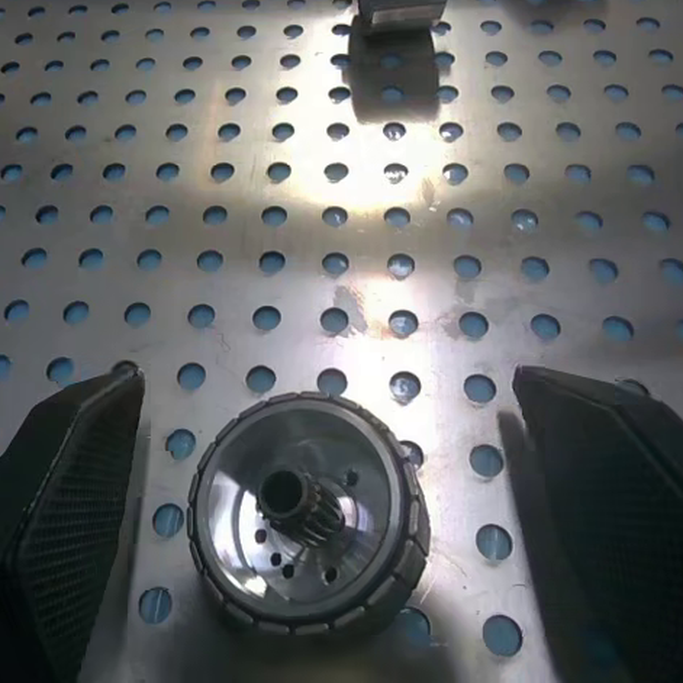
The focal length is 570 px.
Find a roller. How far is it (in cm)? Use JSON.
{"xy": [306, 530], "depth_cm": 7.9}
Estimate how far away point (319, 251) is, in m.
0.130
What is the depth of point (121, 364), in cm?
12.1
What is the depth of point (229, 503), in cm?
8.4
